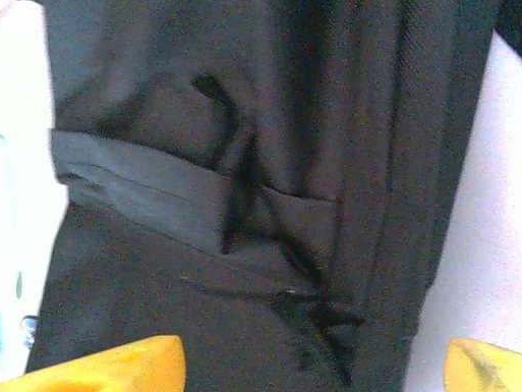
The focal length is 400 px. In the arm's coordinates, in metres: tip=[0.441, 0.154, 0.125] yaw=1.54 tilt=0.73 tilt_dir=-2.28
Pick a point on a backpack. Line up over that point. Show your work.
Backpack: at (261, 135)
Where the gripper would land: (403, 306)
Error right in the image ≈ -0.066 m
Error up in the image ≈ 0.064 m
Image right, in the arm's axes = (cos(yaw), sin(yaw)) = (cos(1.54), sin(1.54)) = (0.031, 1.000)
Image up, in the arm's axes = (-sin(yaw), cos(yaw)) = (-1.000, 0.031)
Move = error right × image right + error up × image up = -0.066 × (0.031, 1.000) + 0.064 × (-1.000, 0.031) = (-0.066, -0.064) m
Goal = tip + move = (0.441, 0.154) + (-0.066, -0.064) = (0.375, 0.090) m
Length of the move = √((-0.066)² + (-0.064)²) = 0.092 m
Lined up already (within 0.02 m)? 0.092 ≥ 0.02, so no
